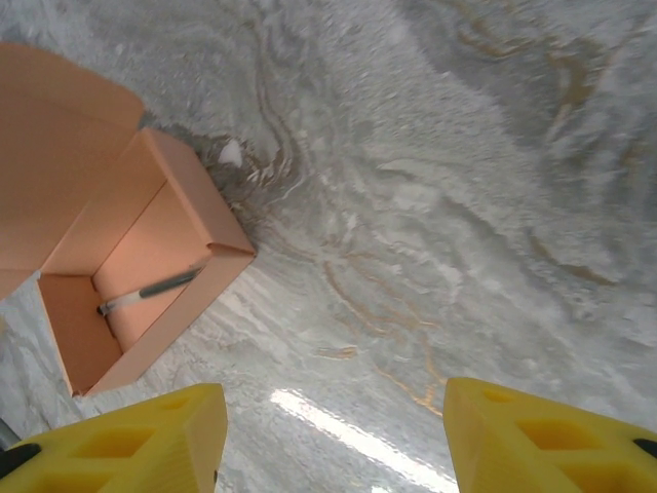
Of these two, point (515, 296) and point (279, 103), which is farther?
point (279, 103)

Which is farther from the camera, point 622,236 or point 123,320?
point 123,320

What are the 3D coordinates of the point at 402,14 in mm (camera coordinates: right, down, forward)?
(40, -128, 219)

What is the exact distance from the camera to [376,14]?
0.227 metres

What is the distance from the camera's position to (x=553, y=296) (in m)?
0.171

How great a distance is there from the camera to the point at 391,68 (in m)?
0.219

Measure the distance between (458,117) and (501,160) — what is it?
31mm

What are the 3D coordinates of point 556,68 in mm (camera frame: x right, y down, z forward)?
(102, -80, 179)

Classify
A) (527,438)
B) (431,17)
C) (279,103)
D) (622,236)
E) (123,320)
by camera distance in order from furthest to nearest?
(123,320)
(279,103)
(431,17)
(622,236)
(527,438)

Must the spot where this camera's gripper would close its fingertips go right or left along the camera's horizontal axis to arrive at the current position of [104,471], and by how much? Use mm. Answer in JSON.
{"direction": "left", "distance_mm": 34}

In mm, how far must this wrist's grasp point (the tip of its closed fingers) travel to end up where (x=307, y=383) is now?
138

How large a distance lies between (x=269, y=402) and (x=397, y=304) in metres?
0.099

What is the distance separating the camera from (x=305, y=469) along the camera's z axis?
220 mm

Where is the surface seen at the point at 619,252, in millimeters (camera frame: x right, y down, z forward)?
(117, 2, 161)

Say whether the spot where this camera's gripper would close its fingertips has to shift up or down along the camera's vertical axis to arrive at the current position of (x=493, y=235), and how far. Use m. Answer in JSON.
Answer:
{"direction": "up", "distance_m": 0.041}

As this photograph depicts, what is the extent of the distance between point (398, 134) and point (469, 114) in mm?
37

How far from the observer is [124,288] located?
31.0 centimetres

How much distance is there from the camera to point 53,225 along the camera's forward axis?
27.4cm

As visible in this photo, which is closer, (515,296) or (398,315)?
(515,296)

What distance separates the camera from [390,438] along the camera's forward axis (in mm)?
199

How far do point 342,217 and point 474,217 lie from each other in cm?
7.1

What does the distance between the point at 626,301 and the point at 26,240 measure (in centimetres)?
34.5

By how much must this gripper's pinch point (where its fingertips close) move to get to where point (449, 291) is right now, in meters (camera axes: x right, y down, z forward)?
(0.056, -0.014, 0.099)

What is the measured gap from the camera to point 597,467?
0.192 feet

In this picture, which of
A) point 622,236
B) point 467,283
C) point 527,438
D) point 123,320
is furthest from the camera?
point 123,320

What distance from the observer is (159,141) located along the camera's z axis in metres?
0.253

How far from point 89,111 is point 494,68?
217mm
